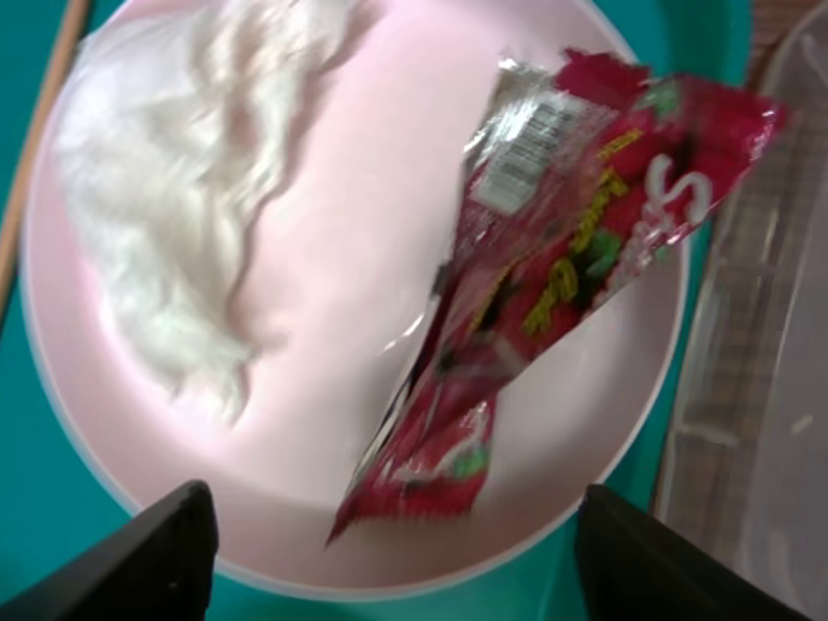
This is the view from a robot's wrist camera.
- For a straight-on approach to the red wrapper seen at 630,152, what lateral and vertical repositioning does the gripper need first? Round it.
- Right: 5 centimetres / up: 5 centimetres
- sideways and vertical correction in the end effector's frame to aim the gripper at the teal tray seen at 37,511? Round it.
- Left: 13 centimetres / down: 8 centimetres
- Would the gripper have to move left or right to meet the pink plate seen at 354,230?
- Left
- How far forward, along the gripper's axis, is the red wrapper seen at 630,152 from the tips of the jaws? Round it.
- Around 4 centimetres
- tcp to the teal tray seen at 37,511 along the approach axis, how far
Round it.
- Around 8 centimetres
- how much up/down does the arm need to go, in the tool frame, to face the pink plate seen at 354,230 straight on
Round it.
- Up: 2 centimetres
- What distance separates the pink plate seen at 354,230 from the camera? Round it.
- Around 17 centimetres
